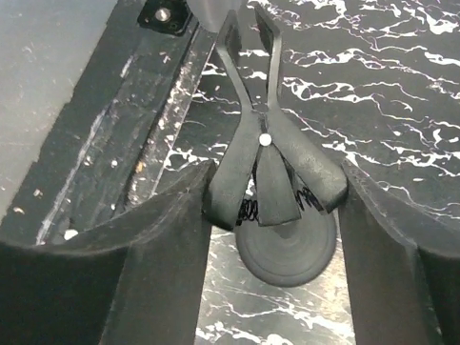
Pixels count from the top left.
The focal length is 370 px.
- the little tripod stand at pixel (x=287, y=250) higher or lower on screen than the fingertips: lower
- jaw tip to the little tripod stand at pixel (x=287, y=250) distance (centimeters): 28.0
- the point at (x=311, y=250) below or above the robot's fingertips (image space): below
